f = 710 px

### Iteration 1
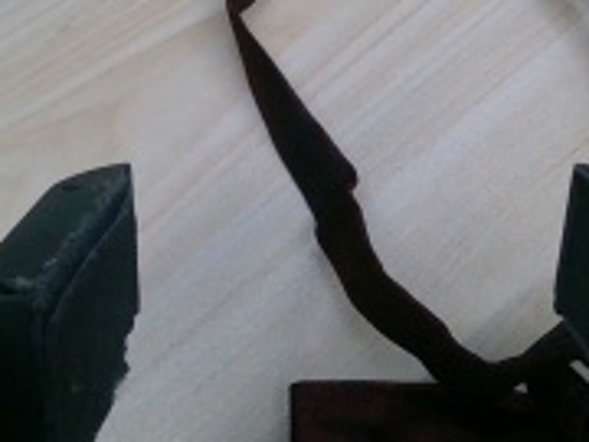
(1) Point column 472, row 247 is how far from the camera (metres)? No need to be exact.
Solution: 0.16 m
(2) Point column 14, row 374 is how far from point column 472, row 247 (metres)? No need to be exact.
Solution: 0.11 m
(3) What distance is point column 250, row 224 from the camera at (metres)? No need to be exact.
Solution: 0.17 m
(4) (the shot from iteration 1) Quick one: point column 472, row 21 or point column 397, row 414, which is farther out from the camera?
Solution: point column 472, row 21

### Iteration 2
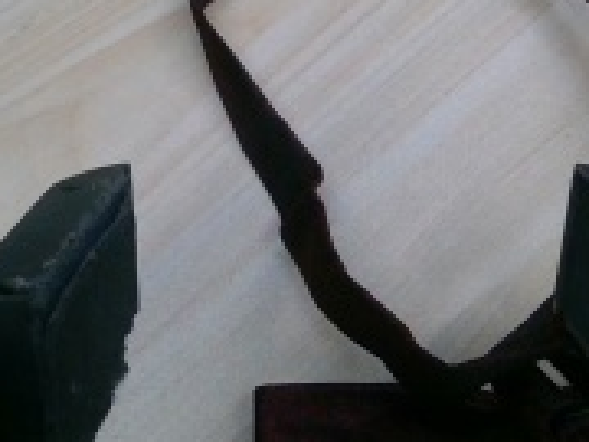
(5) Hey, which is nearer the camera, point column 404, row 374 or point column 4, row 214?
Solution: point column 404, row 374
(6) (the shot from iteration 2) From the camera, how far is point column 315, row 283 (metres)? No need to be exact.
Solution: 0.15 m
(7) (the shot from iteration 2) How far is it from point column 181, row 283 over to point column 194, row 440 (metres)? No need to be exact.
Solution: 0.03 m

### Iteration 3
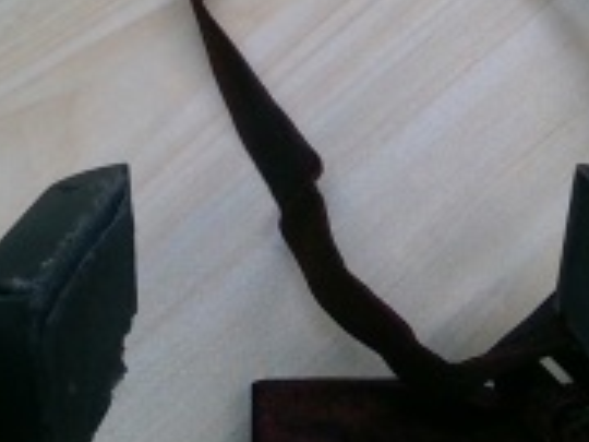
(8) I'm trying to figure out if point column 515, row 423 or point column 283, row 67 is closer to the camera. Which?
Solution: point column 515, row 423

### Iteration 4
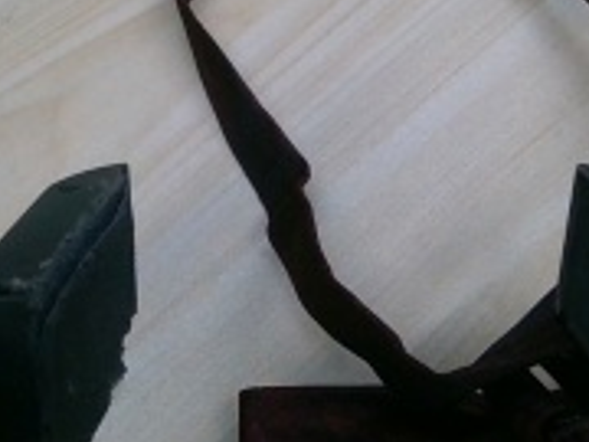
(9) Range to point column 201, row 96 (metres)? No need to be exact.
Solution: 0.17 m
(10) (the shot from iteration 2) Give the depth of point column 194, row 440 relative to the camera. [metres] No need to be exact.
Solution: 0.14 m
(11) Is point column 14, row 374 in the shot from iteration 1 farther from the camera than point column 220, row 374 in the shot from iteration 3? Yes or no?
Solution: no
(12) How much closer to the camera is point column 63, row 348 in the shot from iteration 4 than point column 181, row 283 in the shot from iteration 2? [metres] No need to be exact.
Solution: 0.08 m
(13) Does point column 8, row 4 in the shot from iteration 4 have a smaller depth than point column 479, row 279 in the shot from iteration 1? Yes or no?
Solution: no
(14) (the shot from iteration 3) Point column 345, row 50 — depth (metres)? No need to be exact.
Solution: 0.18 m
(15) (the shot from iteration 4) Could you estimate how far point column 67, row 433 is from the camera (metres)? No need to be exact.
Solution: 0.08 m
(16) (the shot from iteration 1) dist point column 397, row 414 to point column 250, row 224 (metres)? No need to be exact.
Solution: 0.05 m
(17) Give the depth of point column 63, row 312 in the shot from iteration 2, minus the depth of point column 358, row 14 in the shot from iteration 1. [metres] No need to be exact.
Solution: -0.12 m
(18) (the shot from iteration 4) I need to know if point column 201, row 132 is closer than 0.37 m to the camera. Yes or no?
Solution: yes
